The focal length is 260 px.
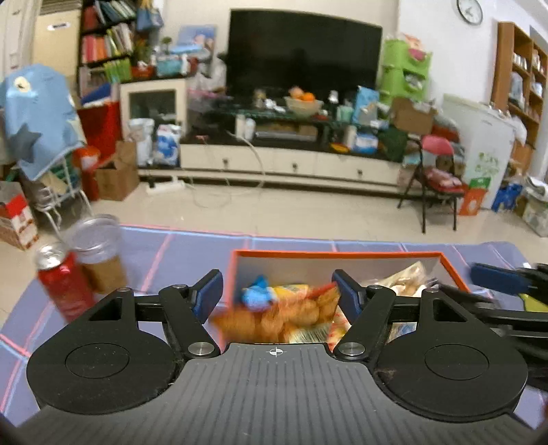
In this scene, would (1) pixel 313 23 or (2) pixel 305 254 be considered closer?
(2) pixel 305 254

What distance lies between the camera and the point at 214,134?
151.5 cm

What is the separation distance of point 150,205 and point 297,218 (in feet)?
2.683

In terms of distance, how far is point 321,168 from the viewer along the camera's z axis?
59.61 inches

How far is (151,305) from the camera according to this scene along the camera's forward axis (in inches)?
3.35

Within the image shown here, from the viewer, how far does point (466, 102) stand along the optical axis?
140.9cm

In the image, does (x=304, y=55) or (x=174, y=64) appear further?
(x=304, y=55)

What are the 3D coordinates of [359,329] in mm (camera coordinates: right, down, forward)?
(25, 36, 72)

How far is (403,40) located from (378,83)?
1.451 feet

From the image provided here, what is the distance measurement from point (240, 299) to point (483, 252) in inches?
23.48

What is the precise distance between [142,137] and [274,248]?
1.394 meters

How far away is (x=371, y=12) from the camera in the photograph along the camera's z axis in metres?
1.522

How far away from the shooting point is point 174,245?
439 mm

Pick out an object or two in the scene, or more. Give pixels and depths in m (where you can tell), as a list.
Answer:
- orange snack bag (277, 315)
- clear lidded jar (99, 253)
- table (192, 246): 0.442 m
- orange box (337, 255): 0.299 m
- pale bag (408, 279)
- red soda can (65, 284): 0.217 m

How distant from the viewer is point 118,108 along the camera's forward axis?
1.355m

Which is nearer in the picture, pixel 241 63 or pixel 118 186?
pixel 118 186

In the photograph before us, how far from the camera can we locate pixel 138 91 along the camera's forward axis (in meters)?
1.326

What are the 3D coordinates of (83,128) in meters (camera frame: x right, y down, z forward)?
(-1.324, -0.579, 1.270)
